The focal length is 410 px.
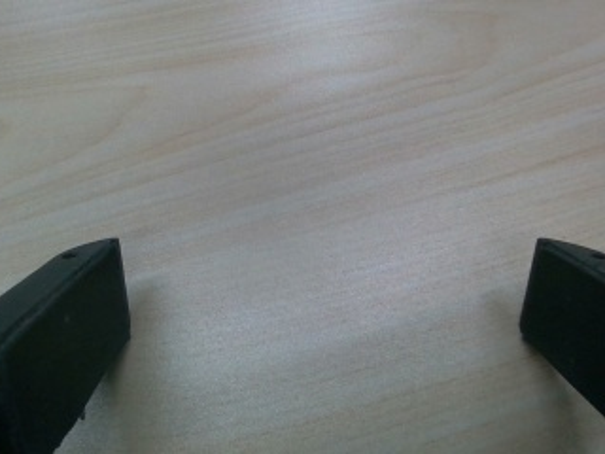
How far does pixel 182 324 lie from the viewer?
110mm

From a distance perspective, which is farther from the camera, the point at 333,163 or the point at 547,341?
the point at 333,163

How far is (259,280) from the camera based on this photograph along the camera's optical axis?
0.116 meters

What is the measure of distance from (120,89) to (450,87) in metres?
0.117

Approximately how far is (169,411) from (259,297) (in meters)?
0.037

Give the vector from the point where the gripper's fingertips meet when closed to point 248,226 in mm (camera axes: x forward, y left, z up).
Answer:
(9, 20, 8)

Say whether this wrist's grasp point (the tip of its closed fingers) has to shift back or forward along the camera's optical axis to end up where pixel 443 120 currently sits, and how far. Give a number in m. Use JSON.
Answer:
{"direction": "forward", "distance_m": 0.028}

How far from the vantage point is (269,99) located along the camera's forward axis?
0.465 feet

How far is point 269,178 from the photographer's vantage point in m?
0.129

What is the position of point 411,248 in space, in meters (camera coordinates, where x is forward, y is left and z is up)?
(0.123, -0.032, -0.006)

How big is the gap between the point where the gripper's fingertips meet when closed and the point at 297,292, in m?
0.012

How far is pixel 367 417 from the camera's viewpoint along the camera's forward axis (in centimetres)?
10.4

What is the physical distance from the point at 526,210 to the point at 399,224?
0.132 feet

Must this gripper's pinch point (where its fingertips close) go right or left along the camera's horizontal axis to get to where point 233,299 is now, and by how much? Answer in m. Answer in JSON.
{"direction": "left", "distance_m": 0.023}

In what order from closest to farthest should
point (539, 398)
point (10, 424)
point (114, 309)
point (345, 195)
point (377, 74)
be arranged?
1. point (10, 424)
2. point (114, 309)
3. point (539, 398)
4. point (345, 195)
5. point (377, 74)

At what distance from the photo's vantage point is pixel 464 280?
120 millimetres

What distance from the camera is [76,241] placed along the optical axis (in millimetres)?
118

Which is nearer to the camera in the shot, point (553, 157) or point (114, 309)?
point (114, 309)

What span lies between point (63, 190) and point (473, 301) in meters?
0.127

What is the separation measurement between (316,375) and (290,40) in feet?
0.387

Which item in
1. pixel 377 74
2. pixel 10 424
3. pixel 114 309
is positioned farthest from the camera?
pixel 377 74

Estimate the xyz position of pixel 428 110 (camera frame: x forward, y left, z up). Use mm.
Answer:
(144, -43, 40)

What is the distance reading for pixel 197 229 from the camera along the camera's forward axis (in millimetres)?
121

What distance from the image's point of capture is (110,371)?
0.101 meters

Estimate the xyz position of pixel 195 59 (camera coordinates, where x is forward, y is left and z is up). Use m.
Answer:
(0.146, 0.039, 0.060)

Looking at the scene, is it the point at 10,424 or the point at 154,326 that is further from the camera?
the point at 154,326

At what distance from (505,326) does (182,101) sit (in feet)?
0.401
